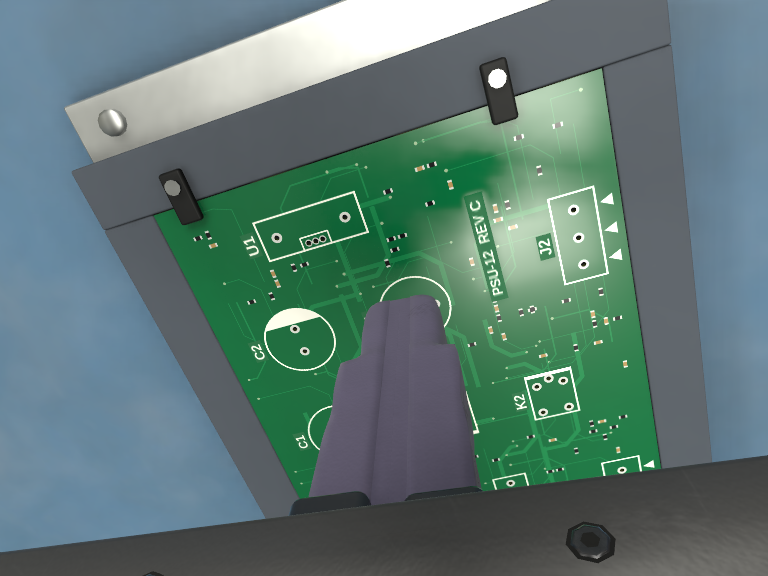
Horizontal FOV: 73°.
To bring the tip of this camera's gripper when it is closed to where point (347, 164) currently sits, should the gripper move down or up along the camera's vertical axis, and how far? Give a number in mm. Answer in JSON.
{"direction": "up", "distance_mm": 51}

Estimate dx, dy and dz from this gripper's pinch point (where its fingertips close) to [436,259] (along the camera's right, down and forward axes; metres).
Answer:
(0.011, -0.021, 0.028)

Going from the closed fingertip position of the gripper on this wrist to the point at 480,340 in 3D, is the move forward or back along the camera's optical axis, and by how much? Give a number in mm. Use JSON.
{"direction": "forward", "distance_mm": 41}

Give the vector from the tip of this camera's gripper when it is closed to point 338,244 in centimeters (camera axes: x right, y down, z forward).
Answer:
(-2.2, -2.7, 2.8)

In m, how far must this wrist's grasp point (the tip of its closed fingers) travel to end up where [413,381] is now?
0.04

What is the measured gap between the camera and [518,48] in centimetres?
15.2

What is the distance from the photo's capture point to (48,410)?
0.801ft

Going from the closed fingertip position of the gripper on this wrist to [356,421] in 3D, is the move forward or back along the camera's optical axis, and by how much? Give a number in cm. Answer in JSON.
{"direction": "back", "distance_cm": 5.2}

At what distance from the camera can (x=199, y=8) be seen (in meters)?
0.17

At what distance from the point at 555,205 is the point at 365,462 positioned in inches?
4.54

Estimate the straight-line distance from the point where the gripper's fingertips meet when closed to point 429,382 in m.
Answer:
0.05

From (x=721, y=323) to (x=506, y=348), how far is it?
0.09 meters

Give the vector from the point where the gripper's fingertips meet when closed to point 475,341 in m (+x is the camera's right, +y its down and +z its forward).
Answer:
(0.027, 0.008, 0.041)

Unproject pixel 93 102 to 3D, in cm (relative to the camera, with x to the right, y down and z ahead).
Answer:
(-9.8, -6.3, 17.8)

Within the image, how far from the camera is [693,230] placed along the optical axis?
0.19 metres

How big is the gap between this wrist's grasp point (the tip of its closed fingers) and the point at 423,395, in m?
0.05

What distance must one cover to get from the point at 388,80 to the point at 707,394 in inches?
7.32

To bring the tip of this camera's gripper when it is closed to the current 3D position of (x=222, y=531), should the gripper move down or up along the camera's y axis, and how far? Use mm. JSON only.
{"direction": "down", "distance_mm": 19}

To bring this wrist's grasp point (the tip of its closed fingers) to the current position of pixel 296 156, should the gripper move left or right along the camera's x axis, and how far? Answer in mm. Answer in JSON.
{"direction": "left", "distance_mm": 35}

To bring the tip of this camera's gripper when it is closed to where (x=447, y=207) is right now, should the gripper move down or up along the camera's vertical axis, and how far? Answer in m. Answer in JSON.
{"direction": "up", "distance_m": 0.038}
